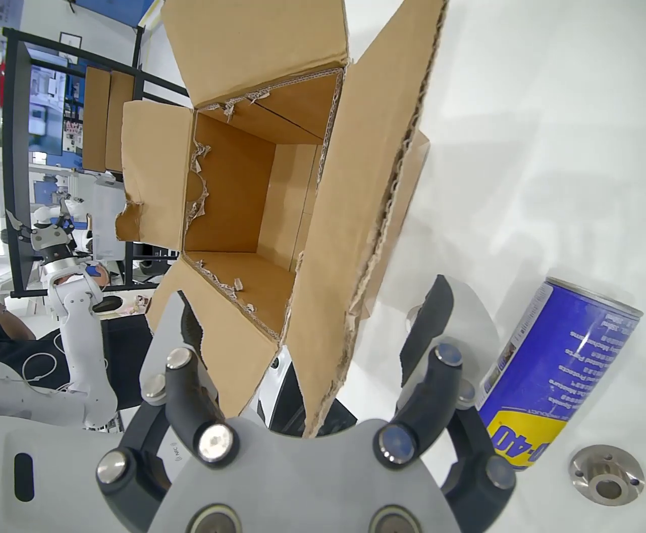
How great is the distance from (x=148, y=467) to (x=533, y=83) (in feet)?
1.214

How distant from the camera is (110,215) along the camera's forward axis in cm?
78.8

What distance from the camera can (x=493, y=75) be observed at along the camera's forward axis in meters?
0.235

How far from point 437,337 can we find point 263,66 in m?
0.272

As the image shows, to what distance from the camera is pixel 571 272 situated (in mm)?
205

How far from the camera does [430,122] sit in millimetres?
282

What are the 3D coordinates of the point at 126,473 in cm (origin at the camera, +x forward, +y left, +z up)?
(6.0, 5.1, -5.5)

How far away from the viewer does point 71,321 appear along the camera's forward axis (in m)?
0.551

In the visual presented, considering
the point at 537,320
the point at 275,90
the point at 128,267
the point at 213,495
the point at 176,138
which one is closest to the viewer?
the point at 213,495

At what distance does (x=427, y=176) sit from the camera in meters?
0.288

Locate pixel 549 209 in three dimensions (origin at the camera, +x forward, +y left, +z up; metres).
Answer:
(0.213, -0.209, 0.049)

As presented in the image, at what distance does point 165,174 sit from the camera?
1.298 feet

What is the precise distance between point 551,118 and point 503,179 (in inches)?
2.54

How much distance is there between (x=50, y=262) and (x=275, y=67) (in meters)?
0.706

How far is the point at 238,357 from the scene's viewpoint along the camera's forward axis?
0.867 ft

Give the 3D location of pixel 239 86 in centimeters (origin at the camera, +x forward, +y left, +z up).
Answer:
(26.6, 9.0, 19.8)

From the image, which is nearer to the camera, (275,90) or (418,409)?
(418,409)

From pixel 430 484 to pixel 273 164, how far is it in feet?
1.671

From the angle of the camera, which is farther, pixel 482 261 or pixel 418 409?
pixel 482 261

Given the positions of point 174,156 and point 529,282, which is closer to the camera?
point 529,282

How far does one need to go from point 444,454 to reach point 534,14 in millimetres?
484

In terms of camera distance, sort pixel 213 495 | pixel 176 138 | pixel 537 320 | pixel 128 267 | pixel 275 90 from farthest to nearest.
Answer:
1. pixel 128 267
2. pixel 176 138
3. pixel 275 90
4. pixel 537 320
5. pixel 213 495

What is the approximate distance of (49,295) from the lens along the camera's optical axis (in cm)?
53.4
